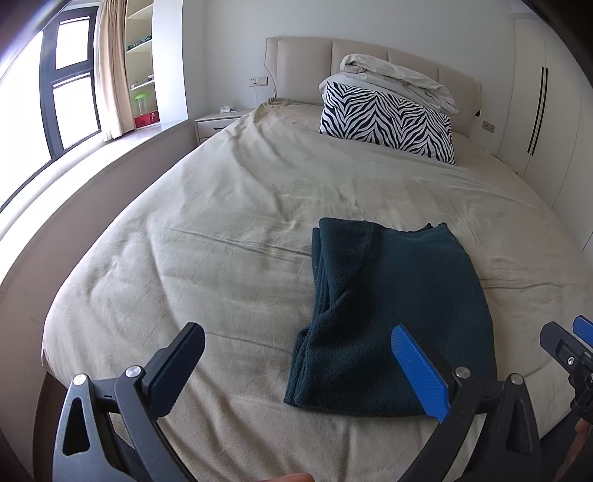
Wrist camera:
I need the actual distance from the surface at (259, 371) to the surface at (331, 88), not the on-screen one. Report lengths in cm. around 99.6 centimeters
Need depth of the surface at (331, 88) from the camera. Report lengths in cm. around 74.9 centimeters
Depth of the surface at (394, 192) from the viewer? Report lengths in cm. around 46.7 centimeters
I want to know how far the surface at (250, 300) is from the camera. Report lengths in cm. around 25.2 centimeters
